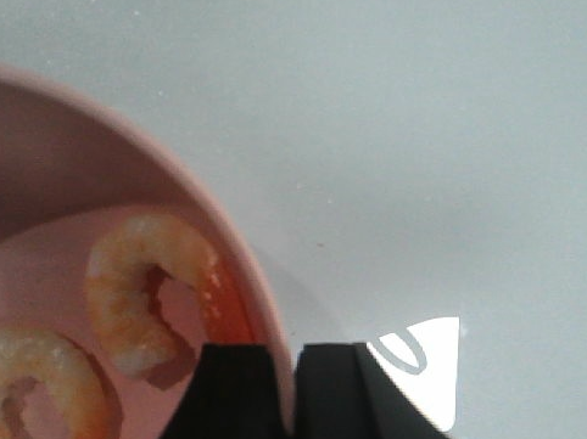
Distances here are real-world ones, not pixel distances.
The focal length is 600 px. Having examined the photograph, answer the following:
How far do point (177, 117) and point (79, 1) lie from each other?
1.57 inches

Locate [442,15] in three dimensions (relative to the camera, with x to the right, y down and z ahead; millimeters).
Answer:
(40, -55, 163)

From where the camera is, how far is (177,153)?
164 mm

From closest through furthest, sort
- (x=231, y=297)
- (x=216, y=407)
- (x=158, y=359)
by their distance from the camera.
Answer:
(x=216, y=407)
(x=231, y=297)
(x=158, y=359)

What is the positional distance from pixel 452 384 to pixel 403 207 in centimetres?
5.3

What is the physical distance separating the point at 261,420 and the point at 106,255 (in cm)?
8.4

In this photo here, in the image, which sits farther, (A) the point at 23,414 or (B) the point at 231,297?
(A) the point at 23,414

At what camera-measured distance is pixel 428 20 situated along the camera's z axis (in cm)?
16.3

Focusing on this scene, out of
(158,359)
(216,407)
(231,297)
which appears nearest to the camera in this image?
(216,407)

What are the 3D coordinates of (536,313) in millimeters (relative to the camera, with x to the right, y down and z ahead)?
(68, 26, 171)

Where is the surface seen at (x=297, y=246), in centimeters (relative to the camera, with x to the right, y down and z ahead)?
(0.1, 0.8, 16.8)

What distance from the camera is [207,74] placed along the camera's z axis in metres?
0.16

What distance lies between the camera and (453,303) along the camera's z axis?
0.17 metres

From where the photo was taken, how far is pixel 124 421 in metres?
0.16

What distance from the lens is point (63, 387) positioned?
15.9 centimetres

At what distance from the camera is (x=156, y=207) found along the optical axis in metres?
0.16

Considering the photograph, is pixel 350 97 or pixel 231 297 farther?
pixel 350 97

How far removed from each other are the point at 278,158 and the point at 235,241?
0.03m

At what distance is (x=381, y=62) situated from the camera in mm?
164

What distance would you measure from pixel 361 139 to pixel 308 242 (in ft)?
0.10

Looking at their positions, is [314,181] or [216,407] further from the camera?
[314,181]

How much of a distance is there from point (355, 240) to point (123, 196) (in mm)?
64

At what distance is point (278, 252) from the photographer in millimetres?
168
